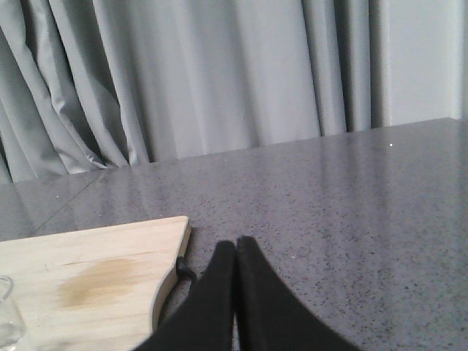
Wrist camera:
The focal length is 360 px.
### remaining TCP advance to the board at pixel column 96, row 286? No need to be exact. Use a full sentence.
The along-axis distance from the fingertips to the board at pixel column 96, row 286 works out to 14cm.

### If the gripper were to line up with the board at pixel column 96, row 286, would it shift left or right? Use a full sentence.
With the gripper as reference, the board at pixel column 96, row 286 sits to the left.

